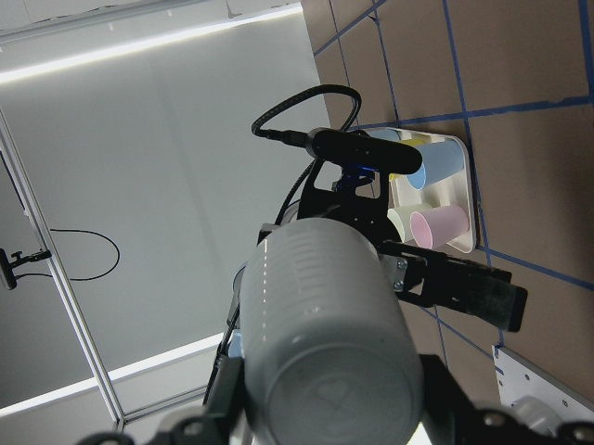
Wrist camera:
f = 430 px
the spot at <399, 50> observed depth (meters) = 0.83
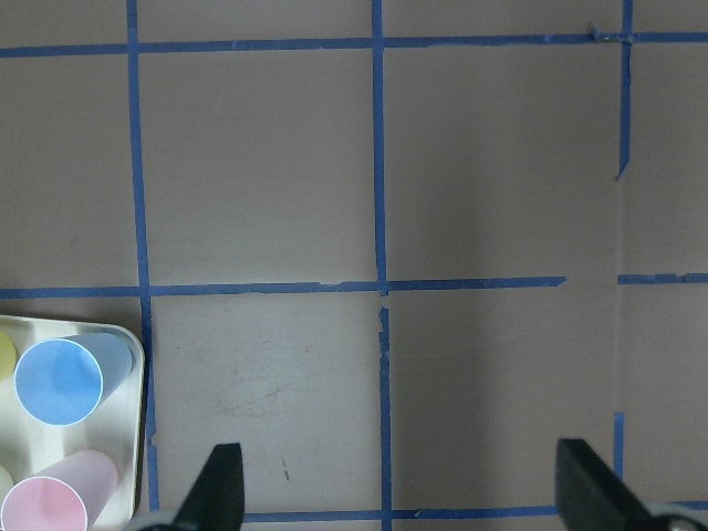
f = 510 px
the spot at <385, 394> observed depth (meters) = 0.52
